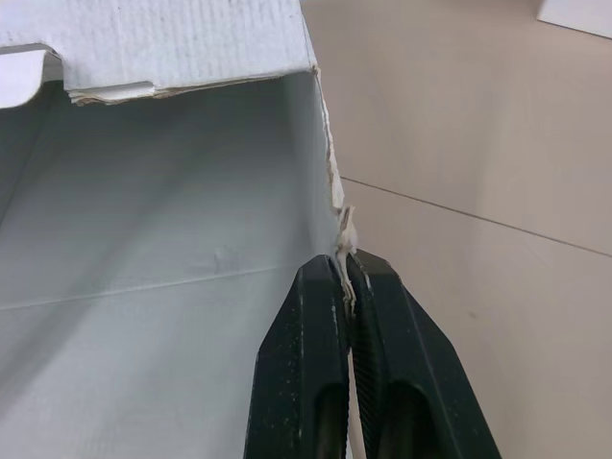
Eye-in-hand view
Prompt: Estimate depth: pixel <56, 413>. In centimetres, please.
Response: 13.6 cm

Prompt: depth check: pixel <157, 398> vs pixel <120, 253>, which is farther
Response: Pixel <120, 253>

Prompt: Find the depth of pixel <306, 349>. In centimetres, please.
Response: 6.4 cm

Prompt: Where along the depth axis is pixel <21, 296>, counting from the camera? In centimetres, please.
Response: 15.7 cm

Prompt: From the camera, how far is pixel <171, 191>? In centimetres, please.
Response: 17.3 cm

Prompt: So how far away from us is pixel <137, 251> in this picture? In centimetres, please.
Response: 16.5 cm

